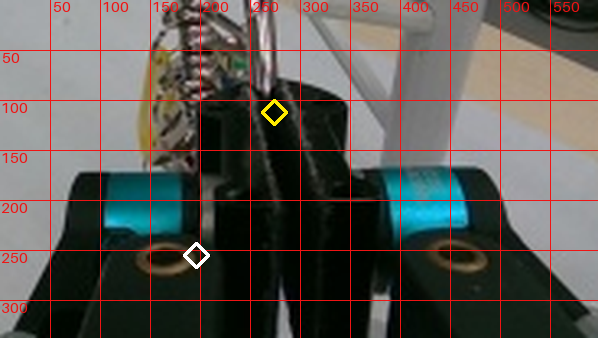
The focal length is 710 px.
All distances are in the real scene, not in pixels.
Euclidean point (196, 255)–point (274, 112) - 4.3 cm
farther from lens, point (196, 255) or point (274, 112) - point (274, 112)
